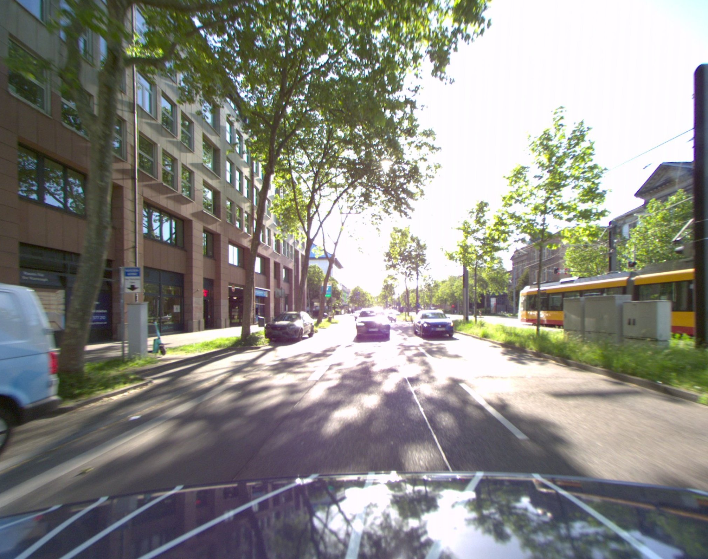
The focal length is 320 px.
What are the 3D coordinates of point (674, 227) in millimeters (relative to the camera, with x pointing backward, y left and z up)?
(-28449, -29650, 4749)

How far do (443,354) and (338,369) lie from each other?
3.29 metres

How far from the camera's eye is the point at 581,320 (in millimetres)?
10941

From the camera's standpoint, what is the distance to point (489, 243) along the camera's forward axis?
66.5ft

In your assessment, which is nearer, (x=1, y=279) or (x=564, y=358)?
(x=564, y=358)

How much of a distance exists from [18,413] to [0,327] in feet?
3.20

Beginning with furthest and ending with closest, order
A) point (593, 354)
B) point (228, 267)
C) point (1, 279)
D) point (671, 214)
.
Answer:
point (671, 214)
point (228, 267)
point (1, 279)
point (593, 354)

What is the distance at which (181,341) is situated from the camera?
16.3 metres

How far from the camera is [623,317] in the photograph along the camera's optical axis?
9262 millimetres

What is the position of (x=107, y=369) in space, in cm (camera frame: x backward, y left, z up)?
(-842, 632, -236)

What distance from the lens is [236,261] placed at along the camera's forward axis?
2976 cm

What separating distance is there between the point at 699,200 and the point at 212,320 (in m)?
26.4

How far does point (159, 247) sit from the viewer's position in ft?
63.0

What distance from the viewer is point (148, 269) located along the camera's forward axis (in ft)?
60.6

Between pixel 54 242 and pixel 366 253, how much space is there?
19458 millimetres

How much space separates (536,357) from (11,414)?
10.0 meters

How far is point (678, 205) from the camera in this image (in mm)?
29084

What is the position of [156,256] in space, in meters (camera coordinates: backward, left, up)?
(-18.90, 11.00, 1.18)

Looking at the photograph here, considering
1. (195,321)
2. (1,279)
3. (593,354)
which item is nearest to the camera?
(593,354)

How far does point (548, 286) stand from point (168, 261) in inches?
1004

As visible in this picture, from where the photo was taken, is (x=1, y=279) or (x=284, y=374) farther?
(x=1, y=279)

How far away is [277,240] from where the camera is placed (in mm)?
40291

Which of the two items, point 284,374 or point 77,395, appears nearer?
point 77,395
